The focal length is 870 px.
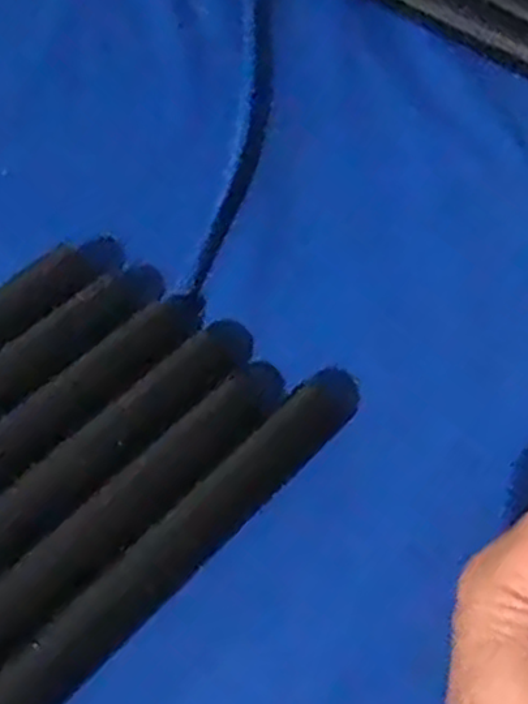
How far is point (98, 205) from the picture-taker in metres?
0.458

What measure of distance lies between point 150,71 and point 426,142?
16.6cm

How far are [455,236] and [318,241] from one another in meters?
0.070

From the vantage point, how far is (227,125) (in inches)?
18.55

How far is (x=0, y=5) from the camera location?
0.540 metres

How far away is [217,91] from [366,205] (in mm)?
116

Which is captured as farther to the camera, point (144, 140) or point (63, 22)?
point (63, 22)

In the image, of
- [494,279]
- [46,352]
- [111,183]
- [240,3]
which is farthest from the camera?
[240,3]

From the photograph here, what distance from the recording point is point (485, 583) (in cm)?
24.0

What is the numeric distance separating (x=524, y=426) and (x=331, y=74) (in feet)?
0.786

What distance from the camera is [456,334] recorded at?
391 millimetres

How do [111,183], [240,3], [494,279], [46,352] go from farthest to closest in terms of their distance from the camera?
[240,3] > [111,183] > [494,279] > [46,352]

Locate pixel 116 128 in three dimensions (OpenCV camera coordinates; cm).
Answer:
(-8.2, -12.4, 48.3)

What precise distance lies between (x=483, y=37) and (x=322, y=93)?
0.102 m

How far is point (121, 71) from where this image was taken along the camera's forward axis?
505mm

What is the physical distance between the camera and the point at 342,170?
0.448 meters

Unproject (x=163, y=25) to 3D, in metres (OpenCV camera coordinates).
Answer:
(-0.060, -0.196, 0.519)

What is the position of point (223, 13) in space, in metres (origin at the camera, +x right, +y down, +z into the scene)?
(-0.024, -0.201, 0.515)

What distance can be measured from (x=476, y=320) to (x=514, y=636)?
0.191 metres

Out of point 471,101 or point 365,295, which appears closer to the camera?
point 365,295

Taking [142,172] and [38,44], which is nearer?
[142,172]

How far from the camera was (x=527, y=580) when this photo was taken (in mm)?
236

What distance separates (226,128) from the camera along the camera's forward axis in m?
0.470
